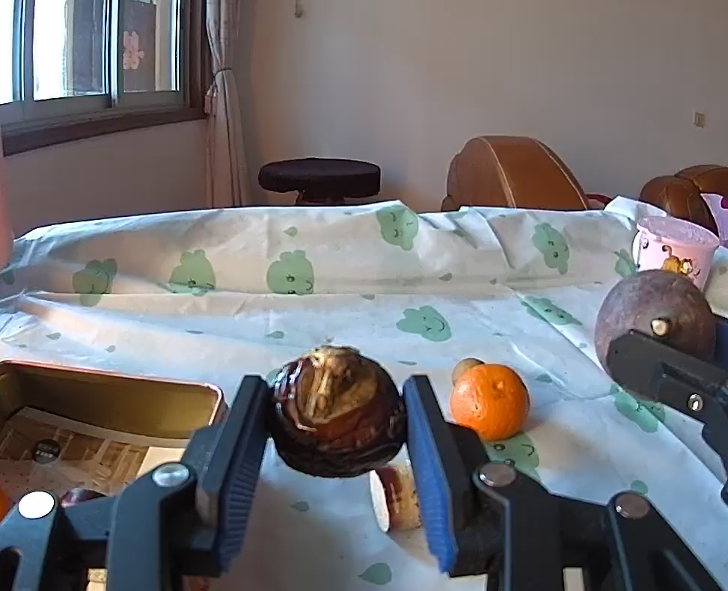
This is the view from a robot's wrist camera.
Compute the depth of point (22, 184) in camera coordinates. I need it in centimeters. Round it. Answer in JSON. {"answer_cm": 107}
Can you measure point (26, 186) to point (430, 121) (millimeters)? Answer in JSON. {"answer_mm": 2032}
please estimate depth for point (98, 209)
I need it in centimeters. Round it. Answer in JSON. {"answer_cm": 146}
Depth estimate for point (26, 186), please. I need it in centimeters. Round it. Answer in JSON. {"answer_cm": 108}
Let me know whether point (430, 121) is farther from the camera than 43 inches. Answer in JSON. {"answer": true}
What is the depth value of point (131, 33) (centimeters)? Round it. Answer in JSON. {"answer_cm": 159}
